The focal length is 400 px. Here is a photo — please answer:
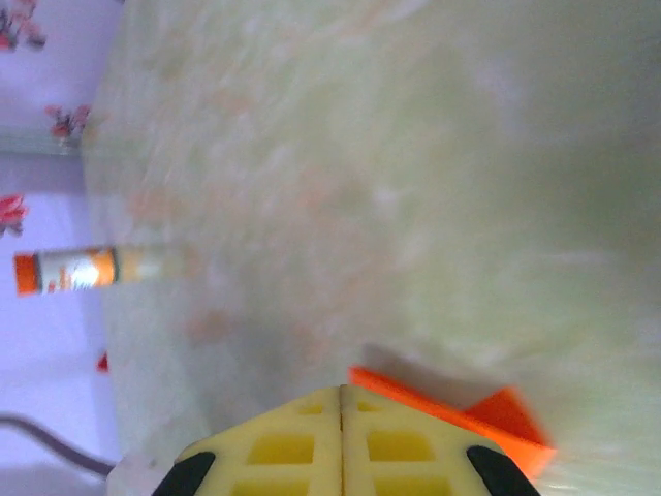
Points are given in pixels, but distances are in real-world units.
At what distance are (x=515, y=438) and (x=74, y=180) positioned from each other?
0.842m

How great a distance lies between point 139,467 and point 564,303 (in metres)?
0.194

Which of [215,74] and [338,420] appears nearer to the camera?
[338,420]

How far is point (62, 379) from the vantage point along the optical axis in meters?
0.679

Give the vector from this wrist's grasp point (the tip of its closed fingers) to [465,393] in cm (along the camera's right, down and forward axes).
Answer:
(4.4, 1.3, 4.5)

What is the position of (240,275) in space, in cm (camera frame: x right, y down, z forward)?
(-6.0, 1.7, 26.1)

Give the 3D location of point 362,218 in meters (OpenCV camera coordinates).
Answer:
(0.012, -0.013, 0.170)

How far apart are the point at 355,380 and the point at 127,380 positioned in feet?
1.609

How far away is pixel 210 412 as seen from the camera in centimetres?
32.0

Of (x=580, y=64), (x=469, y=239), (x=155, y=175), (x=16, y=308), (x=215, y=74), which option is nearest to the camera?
(x=580, y=64)

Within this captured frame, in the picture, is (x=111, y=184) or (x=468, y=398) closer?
(x=468, y=398)

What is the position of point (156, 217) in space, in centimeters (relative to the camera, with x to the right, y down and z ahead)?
(-17.1, -3.0, 38.7)

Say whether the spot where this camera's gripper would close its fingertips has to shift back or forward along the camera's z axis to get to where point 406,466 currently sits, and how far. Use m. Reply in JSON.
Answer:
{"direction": "back", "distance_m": 0.034}

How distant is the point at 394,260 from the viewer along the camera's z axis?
0.518 ft

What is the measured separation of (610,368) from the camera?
10.3 cm

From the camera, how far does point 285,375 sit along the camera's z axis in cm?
22.7

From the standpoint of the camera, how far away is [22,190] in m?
0.691

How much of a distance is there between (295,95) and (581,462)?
183 mm

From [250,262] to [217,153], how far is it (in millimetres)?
82

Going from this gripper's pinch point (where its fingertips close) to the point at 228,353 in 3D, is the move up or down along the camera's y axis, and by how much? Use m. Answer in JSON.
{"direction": "down", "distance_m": 0.038}

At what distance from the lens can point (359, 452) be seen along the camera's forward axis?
0.063 metres

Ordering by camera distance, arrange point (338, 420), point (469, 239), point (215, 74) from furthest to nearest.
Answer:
point (215, 74) → point (469, 239) → point (338, 420)

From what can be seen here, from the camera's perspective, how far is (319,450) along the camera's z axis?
0.064m

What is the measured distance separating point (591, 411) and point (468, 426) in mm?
37

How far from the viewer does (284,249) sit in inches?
8.56

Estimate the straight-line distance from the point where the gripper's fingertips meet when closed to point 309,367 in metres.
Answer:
0.119

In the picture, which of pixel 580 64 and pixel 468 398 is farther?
pixel 468 398
